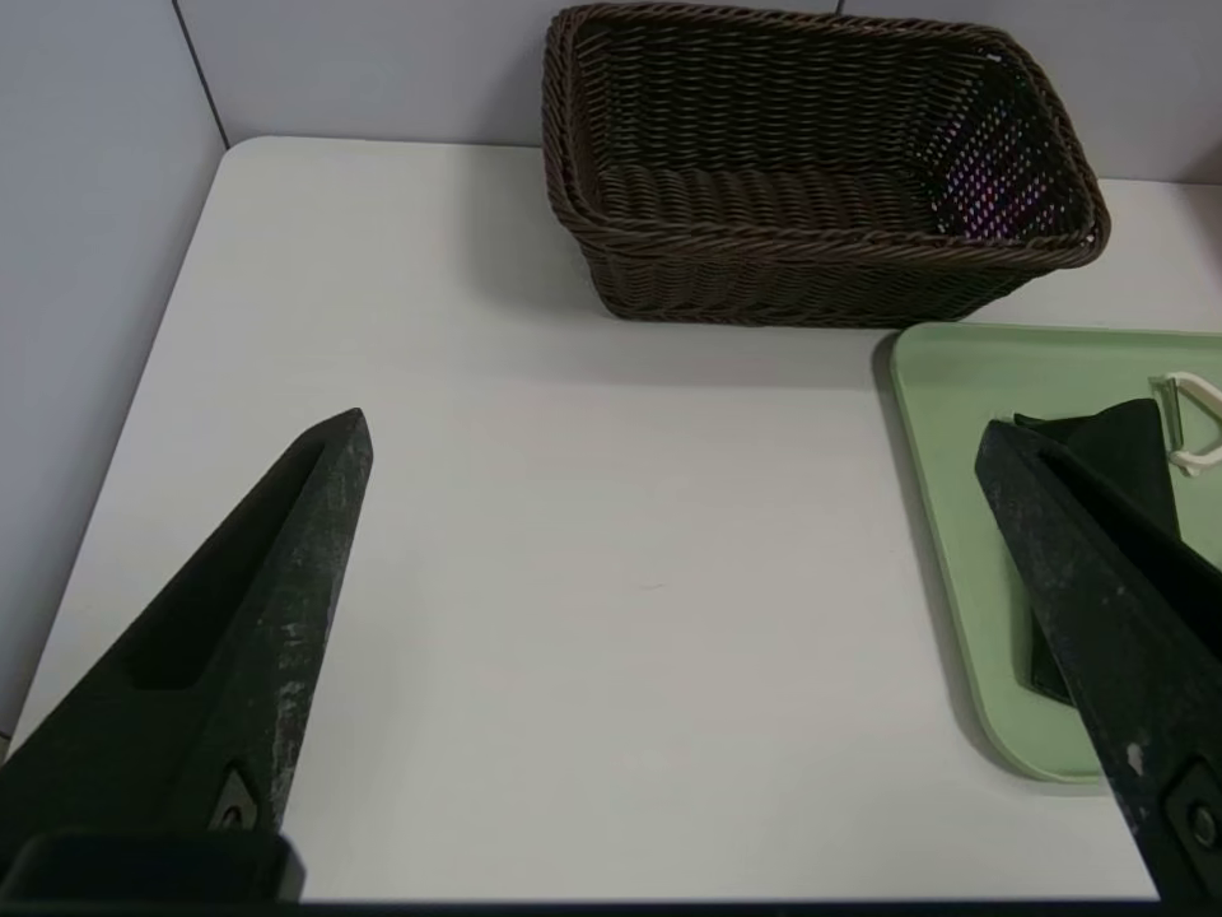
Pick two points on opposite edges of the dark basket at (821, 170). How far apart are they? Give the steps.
Physical size ≈ 29.5 cm
Opposite edges: (545, 156), (1095, 182)
Apparent size = √((1095 − 545)² + (182 − 156)²) = 551 px
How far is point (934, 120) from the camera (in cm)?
54.0
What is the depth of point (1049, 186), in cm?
45.5
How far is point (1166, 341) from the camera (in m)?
0.508
